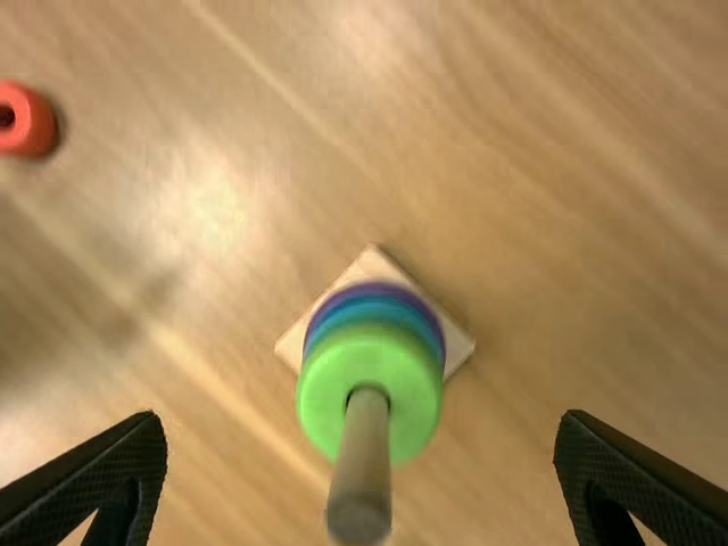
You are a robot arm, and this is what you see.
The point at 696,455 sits 27 centimetres from the camera.
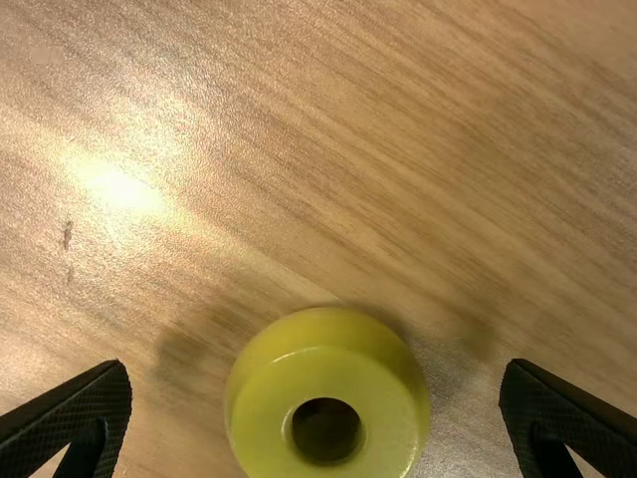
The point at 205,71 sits 9 centimetres from the camera.
